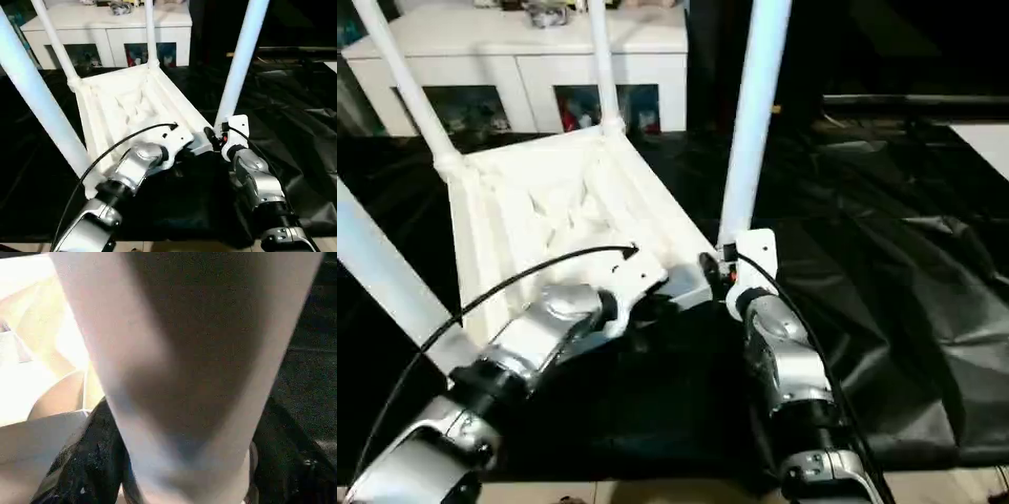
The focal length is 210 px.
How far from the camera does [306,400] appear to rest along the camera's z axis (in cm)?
17.5

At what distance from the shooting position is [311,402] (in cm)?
17.2

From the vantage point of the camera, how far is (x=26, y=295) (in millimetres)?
366
